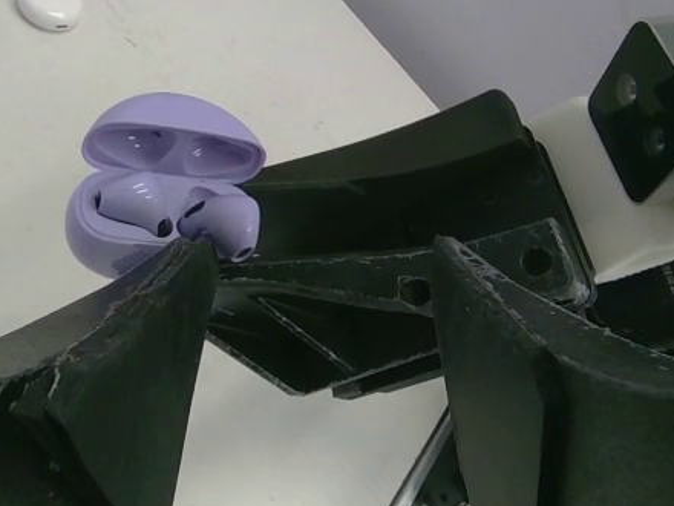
How wide is the purple charging case, for grasping purposes in cm? Format: JSON
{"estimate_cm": 3.2}
How long does the purple charging case measure from end to end in cm? Format: JSON
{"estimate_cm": 4.9}
